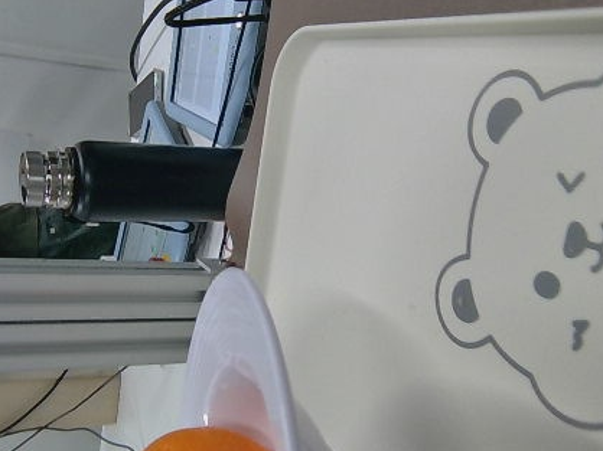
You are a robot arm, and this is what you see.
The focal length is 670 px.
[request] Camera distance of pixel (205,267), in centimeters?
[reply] about 43.9 cm
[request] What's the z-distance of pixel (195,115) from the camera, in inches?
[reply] about 29.8 in
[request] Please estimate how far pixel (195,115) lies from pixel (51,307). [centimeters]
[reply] about 41.5 cm
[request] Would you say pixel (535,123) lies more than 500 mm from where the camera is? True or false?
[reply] false
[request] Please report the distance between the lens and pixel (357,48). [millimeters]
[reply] about 337 mm
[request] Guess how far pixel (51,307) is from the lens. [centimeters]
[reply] about 38.1 cm
